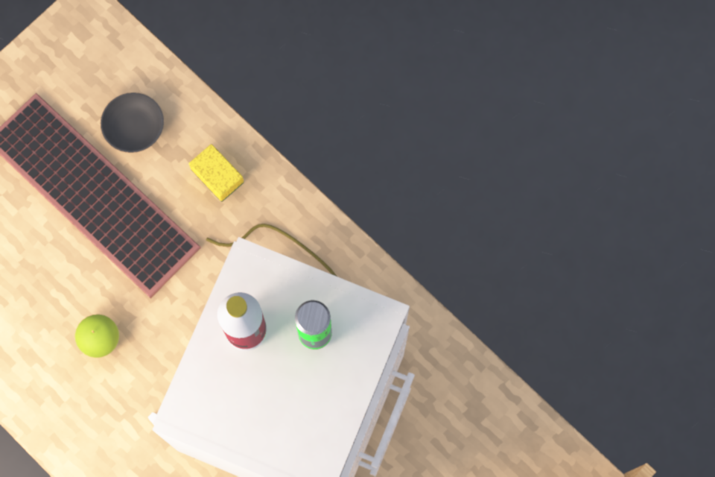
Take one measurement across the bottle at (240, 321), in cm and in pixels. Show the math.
Physical span ≈ 6.2 cm
Opposite edges: (222, 328), (262, 314)
Span in pixels = √((262 − 222)² + (328 − 314)²) = 42 px
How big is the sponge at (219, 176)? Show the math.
Physical span ≈ 9.4 cm
Opposite edges: (199, 154), (234, 191)
Span in pixels = √((234 − 199)² + (191 − 154)²) = 51 px
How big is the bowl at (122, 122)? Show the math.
Physical span ≈ 11.6 cm
Opposite edges: (100, 122), (163, 122)
Span in pixels = 163 − 100 = 63 px
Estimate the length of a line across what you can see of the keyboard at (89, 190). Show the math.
Physical span ≈ 43.3 cm
Opposite edges: (11, 116), (175, 272)
Span in pixels = √((175 − 11)² + (272 − 116)²) = 226 px
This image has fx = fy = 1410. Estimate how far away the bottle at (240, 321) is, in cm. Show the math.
Distance = focal length × physical span ÷ span in pixels = 1410 × 6.2 ÷ 42 = 208.1 cm
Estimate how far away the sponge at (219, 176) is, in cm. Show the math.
Distance = focal length × physical span ÷ span in pixels = 1410 × 9.4 ÷ 51 = 259.9 cm
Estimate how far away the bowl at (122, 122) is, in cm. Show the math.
Distance = focal length × physical span ÷ span in pixels = 1410 × 11.6 ÷ 63 = 259.6 cm
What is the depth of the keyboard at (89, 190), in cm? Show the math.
Distance = focal length × physical span ÷ span in pixels = 1410 × 43.3 ÷ 226 = 270.1 cm
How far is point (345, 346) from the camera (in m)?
2.214
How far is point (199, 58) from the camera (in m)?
3.619
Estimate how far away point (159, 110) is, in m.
2.619
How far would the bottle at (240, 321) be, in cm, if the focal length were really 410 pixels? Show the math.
Distance = focal length × physical span ÷ span in pixels = 410 × 6.2 ÷ 42 = 60.5 cm
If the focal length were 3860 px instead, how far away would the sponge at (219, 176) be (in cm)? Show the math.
Distance = focal length × physical span ÷ span in pixels = 3860 × 9.4 ÷ 51 = 711.5 cm
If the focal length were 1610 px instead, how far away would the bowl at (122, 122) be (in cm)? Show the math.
Distance = focal length × physical span ÷ span in pixels = 1610 × 11.6 ÷ 63 = 296.4 cm
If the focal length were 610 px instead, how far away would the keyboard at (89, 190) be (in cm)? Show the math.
Distance = focal length × physical span ÷ span in pixels = 610 × 43.3 ÷ 226 = 116.9 cm
